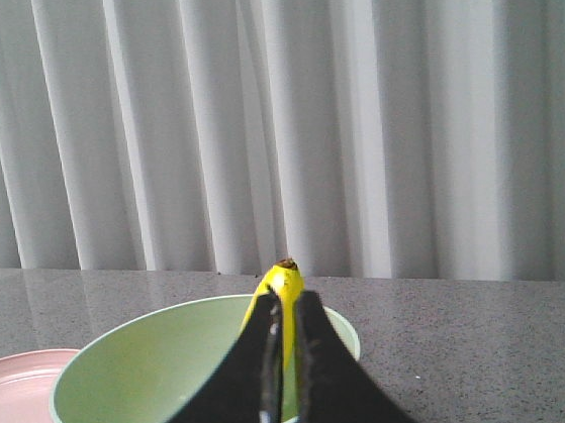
Prompt: Let me know the depth of the spot at pixel (461, 410).
Response: ~40.5 cm

Prompt: Checking: how far is the spot at pixel (466, 136) from my camera right now?
Response: ~65.3 cm

Prompt: which is nearer, the spot at pixel (108, 231) or the spot at pixel (436, 46)
Response: The spot at pixel (436, 46)

Prompt: Is the separation between the spot at pixel (297, 341) and the camera under 4.2 cm? Return a boolean.
Response: False

Prompt: what is distance between the spot at pixel (461, 410) and the spot at pixel (540, 120)
Response: ~39.6 cm

Prompt: For the spot at pixel (540, 120) and the spot at pixel (80, 146), whose distance to the camera is larger?
Response: The spot at pixel (80, 146)

